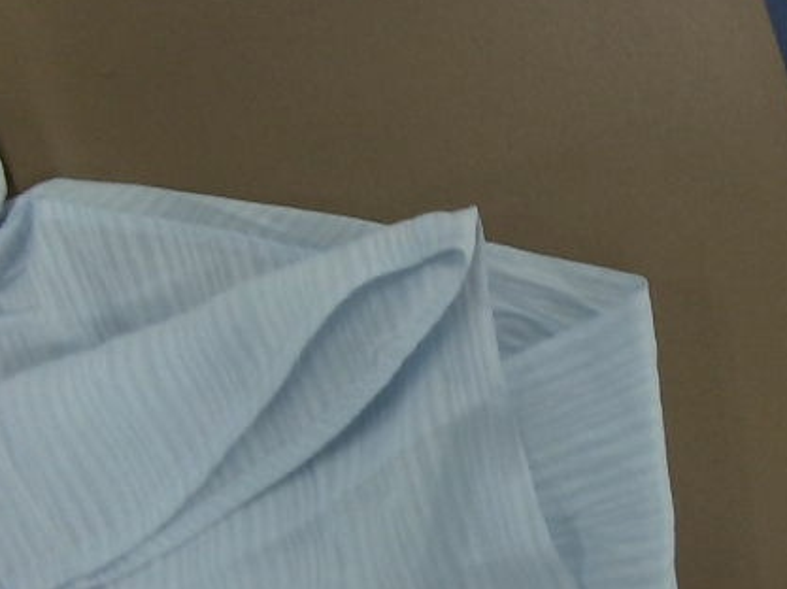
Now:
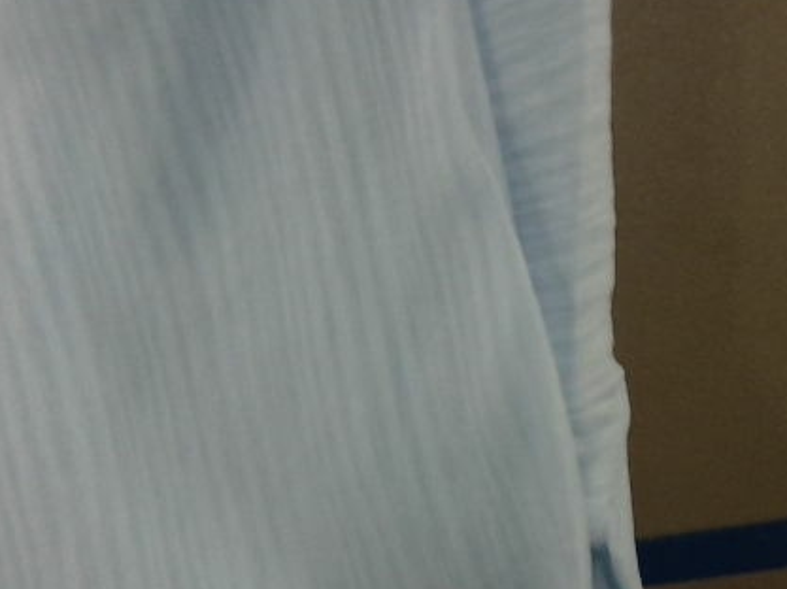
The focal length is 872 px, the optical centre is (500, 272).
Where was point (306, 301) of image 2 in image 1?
out of view
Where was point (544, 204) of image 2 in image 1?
out of view
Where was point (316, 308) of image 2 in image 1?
out of view
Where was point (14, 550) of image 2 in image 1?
out of view
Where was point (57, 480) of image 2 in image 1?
out of view
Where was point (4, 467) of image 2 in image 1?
out of view
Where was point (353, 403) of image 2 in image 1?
out of view
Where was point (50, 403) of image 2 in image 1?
out of view
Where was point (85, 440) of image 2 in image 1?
out of view
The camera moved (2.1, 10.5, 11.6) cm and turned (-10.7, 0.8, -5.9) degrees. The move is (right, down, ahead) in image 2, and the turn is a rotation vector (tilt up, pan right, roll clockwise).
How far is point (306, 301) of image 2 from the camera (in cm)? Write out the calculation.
Same point in image 1: out of view, so can't triangulate
Estimated depth ≈ 16.7 cm
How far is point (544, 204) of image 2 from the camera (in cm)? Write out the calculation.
Same point in image 1: out of view, so can't triangulate
Estimated depth ≈ 15.1 cm
